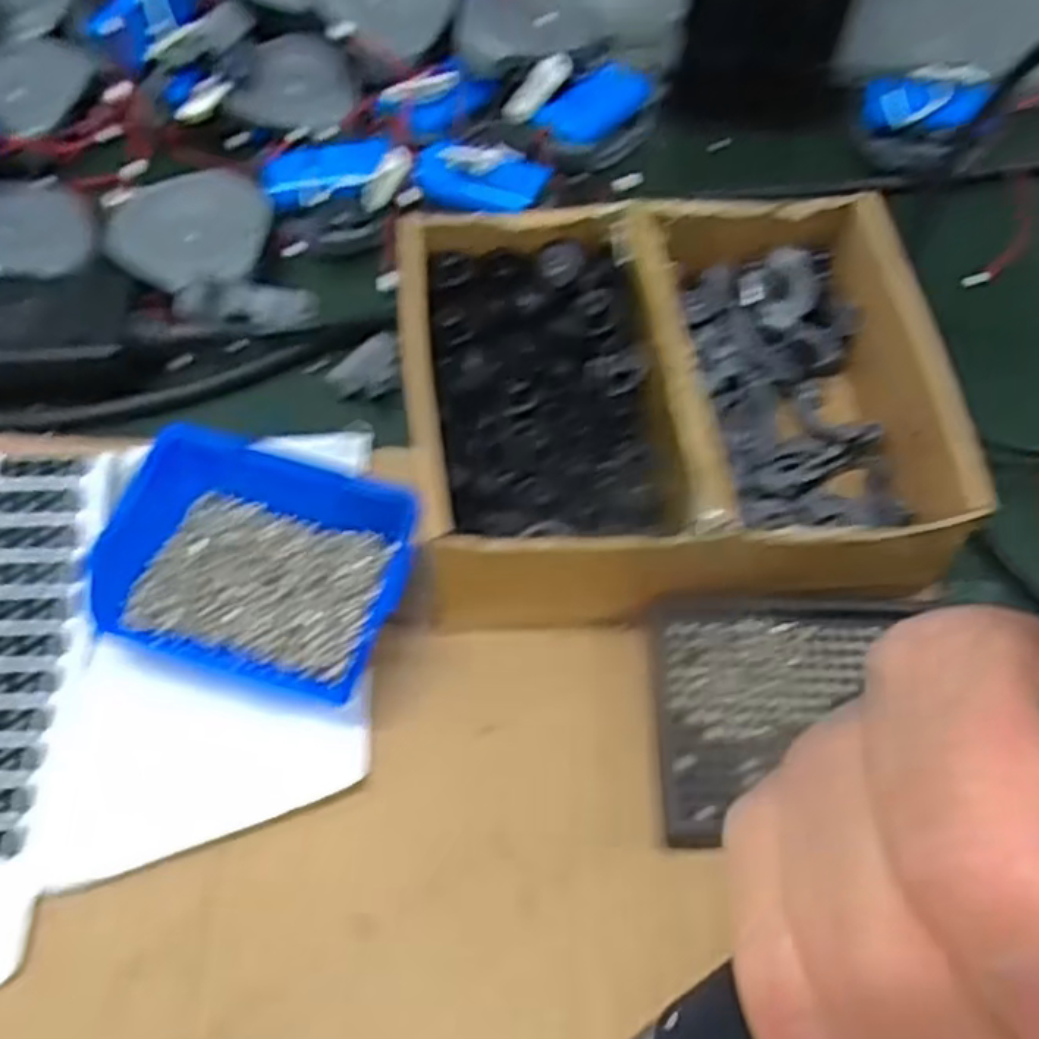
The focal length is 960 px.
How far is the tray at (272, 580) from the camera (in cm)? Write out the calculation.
Edge pixels: (108, 521), (398, 607)
Real span ≈ 11.7 cm
Apparent span = √((398 − 108)² + (607 − 521)²) = 302 px
Distance from the camera = focal length × real span ÷ apparent span = 960 × 11.7 ÷ 302 = 37.2 cm
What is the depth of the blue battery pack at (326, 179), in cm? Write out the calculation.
Edge pixels: (261, 176), (407, 173)
Real span ≈ 7.4 cm
Apparent span = √((407 − 261)² + (176 − 173)²) = 146 px
Distance from the camera = focal length × real span ÷ apparent span = 960 × 7.4 ÷ 146 = 48.7 cm
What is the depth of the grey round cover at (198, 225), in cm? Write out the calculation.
Edge pixels: (104, 231), (270, 231)
Real span ≈ 8.3 cm
Apparent span = 270 − 104 = 166 px
Distance from the camera = focal length × real span ÷ apparent span = 960 × 8.3 ÷ 166 = 48.0 cm
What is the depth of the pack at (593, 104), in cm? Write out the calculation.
Edge pixels: (555, 139), (641, 70)
Real span ≈ 6.2 cm
Apparent span = √((641 − 555)² + (139 − 70)²) = 110 px
Distance from the camera = focal length × real span ÷ apparent span = 960 × 6.2 ÷ 110 = 54.1 cm
